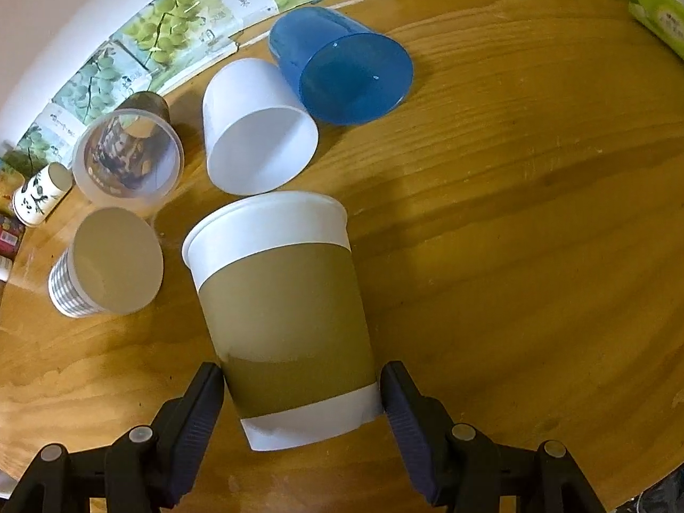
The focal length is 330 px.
Side to side, the width of the brown-sleeved paper cup is about 6 cm.
distance from the counter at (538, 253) to the brown-sleeved paper cup at (283, 291) is roughly 12 cm
